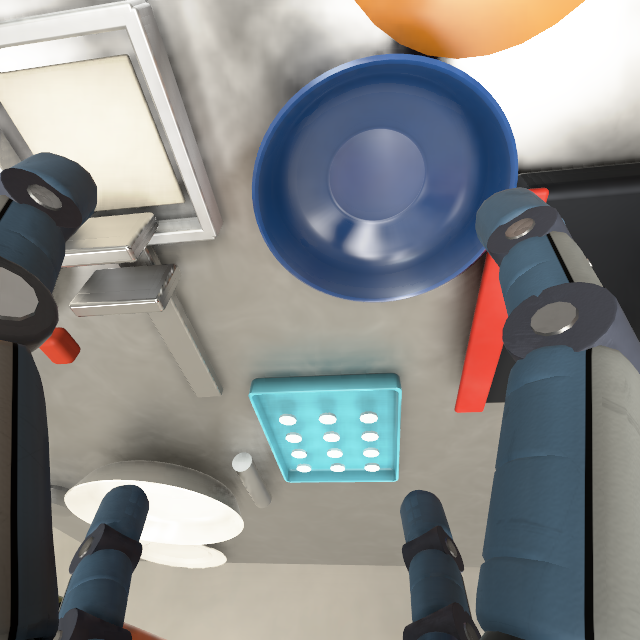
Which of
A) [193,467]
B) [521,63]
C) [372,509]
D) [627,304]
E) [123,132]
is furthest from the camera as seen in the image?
[372,509]

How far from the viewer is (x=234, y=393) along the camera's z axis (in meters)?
0.446

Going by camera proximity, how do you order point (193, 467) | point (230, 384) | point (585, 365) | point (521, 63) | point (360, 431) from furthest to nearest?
point (193, 467)
point (360, 431)
point (230, 384)
point (521, 63)
point (585, 365)

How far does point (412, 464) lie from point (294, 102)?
49.4 cm

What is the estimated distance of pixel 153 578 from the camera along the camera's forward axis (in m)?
1.067

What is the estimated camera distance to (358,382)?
1.308 feet

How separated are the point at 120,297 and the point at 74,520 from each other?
745 mm

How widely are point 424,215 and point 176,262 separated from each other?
0.198 metres

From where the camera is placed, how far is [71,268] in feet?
1.076

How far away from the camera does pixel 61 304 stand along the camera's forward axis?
358mm

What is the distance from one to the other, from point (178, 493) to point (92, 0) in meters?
0.642

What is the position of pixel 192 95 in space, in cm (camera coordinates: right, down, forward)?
(-7.6, -13.4, 23.1)

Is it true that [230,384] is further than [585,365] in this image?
Yes

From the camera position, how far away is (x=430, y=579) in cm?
12.6

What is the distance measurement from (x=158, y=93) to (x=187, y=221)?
8.8 centimetres

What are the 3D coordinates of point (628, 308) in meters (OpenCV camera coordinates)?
(0.232, -0.009, 0.292)

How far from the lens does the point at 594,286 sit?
0.063 m

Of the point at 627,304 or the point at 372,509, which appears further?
the point at 372,509

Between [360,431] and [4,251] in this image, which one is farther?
[360,431]

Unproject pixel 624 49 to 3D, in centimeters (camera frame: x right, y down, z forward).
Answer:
(16.2, -14.4, 20.6)

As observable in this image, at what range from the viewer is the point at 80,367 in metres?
0.425

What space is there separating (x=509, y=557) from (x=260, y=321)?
327mm

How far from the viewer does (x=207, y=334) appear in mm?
378
